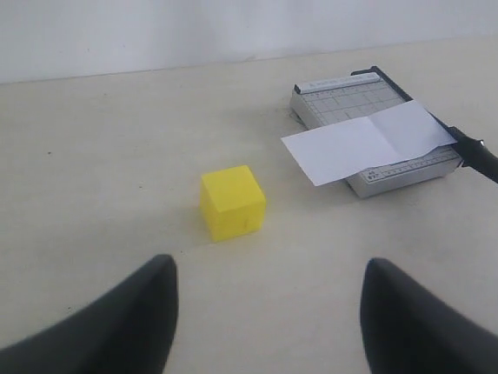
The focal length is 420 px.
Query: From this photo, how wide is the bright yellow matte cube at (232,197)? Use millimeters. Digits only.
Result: 78
